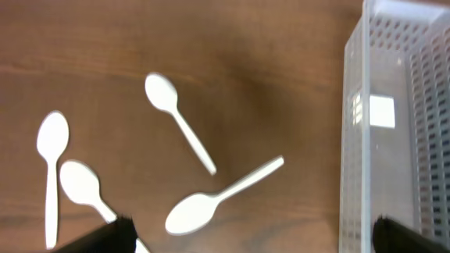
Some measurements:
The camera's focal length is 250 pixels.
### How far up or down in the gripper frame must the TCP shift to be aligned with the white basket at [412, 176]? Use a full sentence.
For the arm to point straight at the white basket at [412, 176], its up/down shift in the gripper's own frame is 12.6cm down.

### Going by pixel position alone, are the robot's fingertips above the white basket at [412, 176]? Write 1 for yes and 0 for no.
0.

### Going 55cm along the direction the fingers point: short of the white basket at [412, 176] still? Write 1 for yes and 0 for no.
0

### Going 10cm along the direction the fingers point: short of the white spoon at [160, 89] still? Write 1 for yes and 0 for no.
1

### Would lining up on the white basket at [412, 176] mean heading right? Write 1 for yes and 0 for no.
1

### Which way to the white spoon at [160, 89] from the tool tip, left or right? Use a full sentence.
The lateral correction needed for the white spoon at [160, 89] is to the left.

